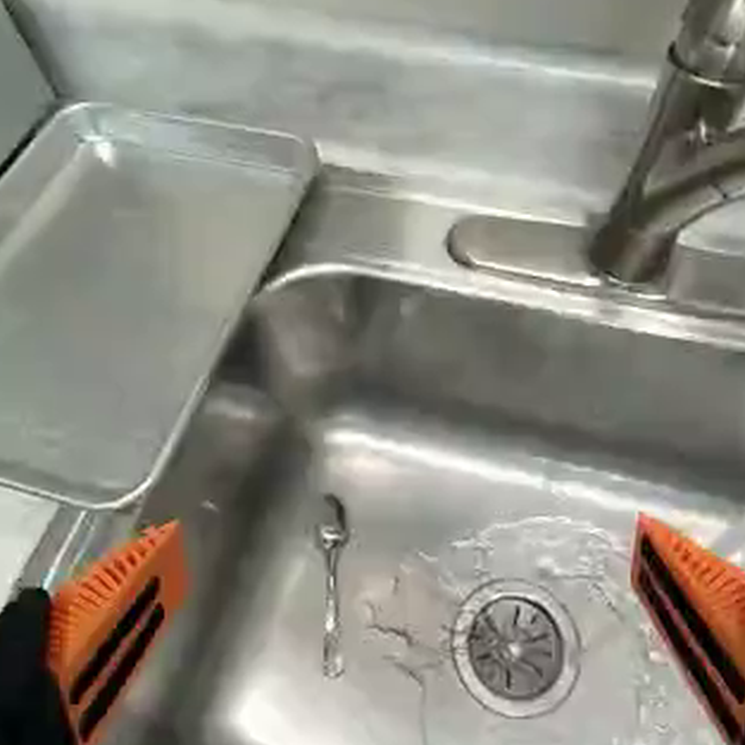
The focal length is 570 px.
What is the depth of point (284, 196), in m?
0.456
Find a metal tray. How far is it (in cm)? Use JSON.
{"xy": [46, 355], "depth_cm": 39.3}
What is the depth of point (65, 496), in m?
0.326
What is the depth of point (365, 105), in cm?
45.0
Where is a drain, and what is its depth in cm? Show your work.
Pixel: (512, 636)
Endpoints: (453, 649), (577, 649)
Apparent size = 577 − 453 = 124 px
Physical size ≈ 10.9 cm
Distance = focal length × physical size ÷ apparent size = 570 × 10.9 ÷ 124 = 50.1 cm
